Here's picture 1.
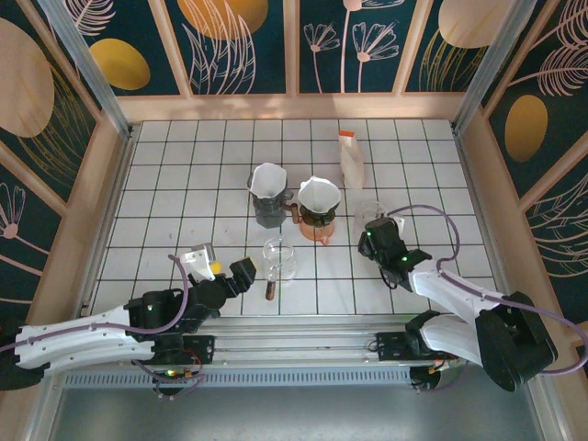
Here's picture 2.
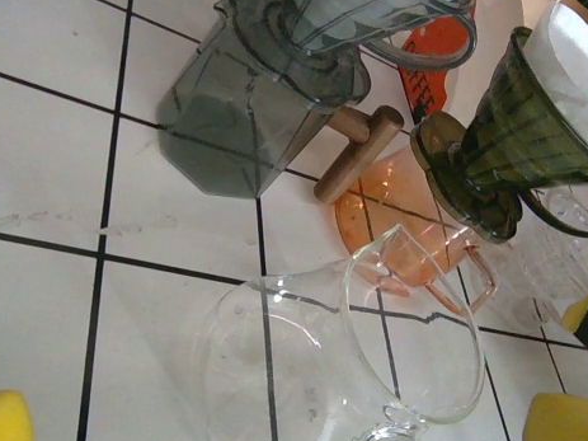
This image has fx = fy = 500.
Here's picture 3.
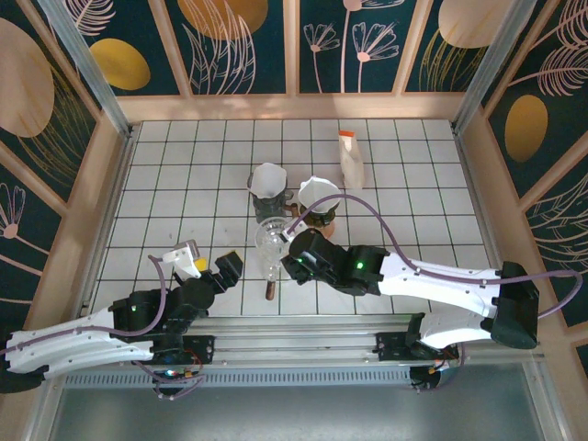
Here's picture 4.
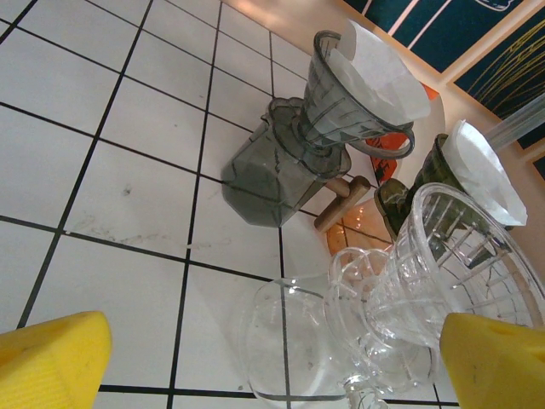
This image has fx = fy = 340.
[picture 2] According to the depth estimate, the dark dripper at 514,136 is 27.3 cm from the camera.
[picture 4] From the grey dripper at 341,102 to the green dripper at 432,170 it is 11.8 cm.
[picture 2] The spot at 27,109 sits 27.2 cm from the camera.
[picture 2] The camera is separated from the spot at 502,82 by 27.5 cm.
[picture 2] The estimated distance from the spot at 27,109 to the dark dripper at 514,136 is 26.6 cm.
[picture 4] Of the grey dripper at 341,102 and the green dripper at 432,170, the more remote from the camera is the green dripper.
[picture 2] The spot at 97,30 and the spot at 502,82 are 25.5 cm apart.
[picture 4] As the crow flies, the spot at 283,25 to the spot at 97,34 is 36.0 cm.
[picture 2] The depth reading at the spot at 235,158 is 29.6 cm.
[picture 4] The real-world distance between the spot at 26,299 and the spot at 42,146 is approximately 12.7 cm.
